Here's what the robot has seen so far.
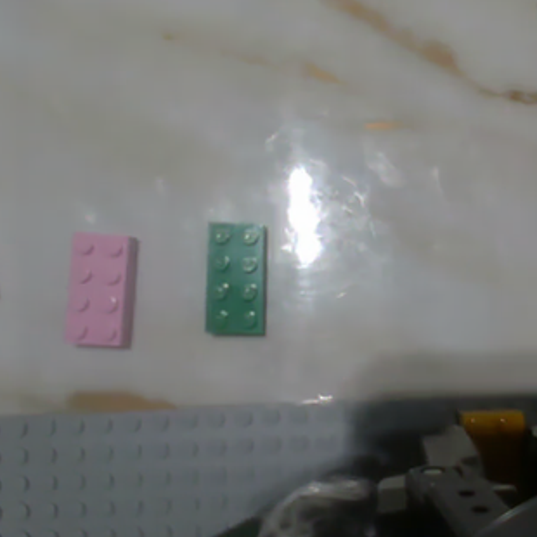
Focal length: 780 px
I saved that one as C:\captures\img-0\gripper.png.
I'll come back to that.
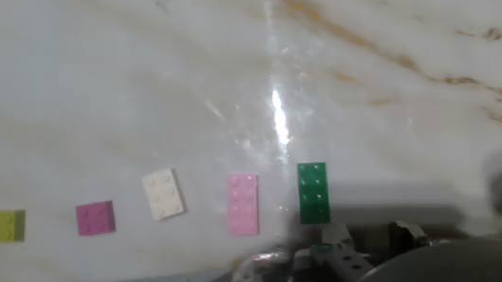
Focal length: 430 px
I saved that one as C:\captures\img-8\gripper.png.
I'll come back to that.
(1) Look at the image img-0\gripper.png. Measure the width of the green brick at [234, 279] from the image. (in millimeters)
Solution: 17 mm.
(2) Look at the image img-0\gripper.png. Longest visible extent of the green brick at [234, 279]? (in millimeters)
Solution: 32 mm.
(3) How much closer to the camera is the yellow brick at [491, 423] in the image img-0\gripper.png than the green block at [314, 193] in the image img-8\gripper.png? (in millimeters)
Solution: 34 mm.
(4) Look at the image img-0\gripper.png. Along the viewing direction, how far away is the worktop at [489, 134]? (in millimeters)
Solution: 237 mm.
